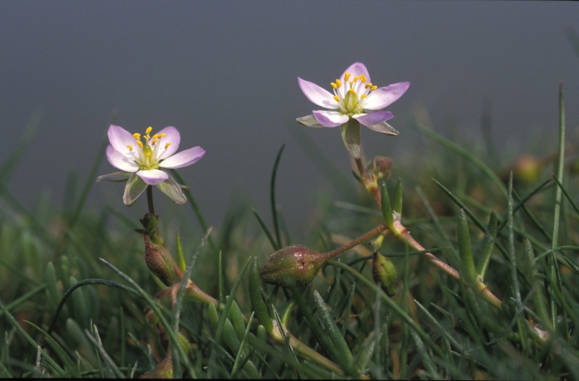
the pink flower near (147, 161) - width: 0.011 m.
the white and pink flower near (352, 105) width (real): 0.014 m.
